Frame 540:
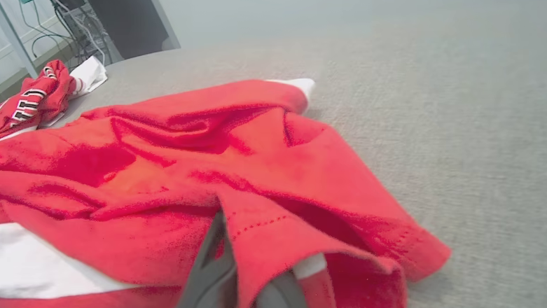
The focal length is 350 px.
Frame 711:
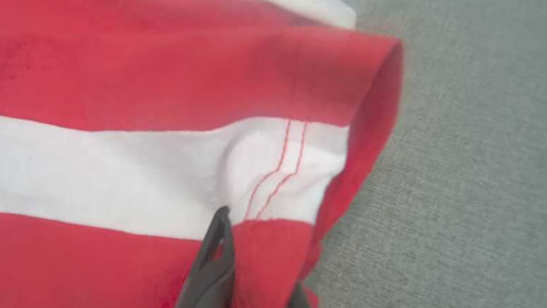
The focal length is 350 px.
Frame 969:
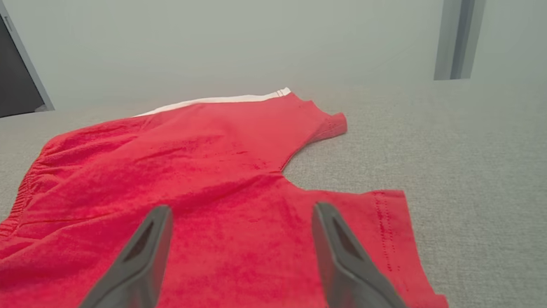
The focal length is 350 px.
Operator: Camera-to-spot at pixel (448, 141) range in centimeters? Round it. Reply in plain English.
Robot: Approximately 30 centimeters.
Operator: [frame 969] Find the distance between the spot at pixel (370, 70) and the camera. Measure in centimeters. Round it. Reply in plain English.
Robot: The depth is 73 centimeters.
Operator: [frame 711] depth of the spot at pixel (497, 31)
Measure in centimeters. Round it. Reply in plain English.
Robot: 16 centimeters or so.
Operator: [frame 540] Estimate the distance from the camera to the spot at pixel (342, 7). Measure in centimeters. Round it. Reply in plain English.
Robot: That's 66 centimeters.
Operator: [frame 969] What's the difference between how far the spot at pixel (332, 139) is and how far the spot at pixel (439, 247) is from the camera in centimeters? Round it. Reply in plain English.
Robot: Close to 12 centimeters.
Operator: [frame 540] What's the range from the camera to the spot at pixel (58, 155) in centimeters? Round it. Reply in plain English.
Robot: That's 19 centimeters.
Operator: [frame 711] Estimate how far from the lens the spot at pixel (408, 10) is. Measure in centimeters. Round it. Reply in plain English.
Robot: Estimated at 16 centimeters.
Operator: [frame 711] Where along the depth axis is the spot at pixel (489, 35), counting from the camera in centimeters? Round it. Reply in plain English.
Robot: Roughly 16 centimeters from the viewpoint.
